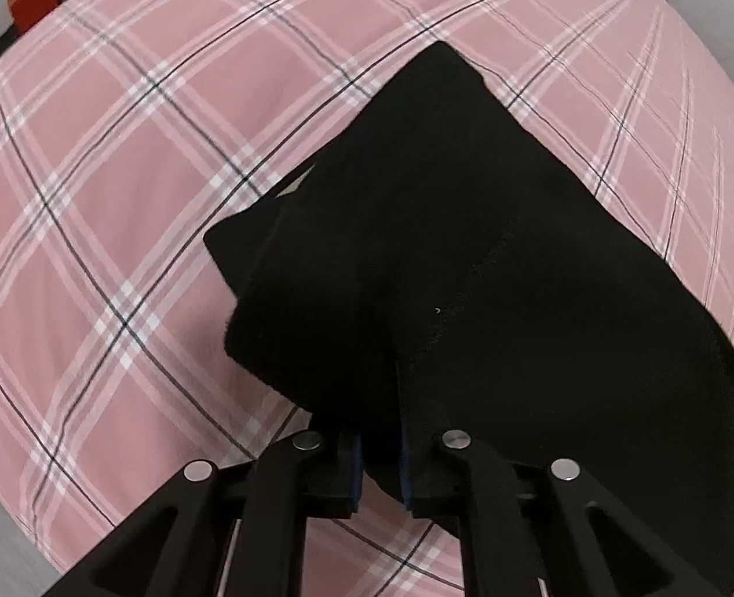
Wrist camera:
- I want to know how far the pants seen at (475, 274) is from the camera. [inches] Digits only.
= 5.6
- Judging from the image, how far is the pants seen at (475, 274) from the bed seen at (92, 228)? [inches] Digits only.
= 6.5
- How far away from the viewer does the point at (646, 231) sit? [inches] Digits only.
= 7.5
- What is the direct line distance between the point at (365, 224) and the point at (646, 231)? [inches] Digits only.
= 8.1
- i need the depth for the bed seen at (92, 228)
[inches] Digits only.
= 4.7
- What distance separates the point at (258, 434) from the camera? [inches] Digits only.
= 4.9
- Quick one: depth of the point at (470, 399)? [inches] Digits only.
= 5.2
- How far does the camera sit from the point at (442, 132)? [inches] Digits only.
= 5.7
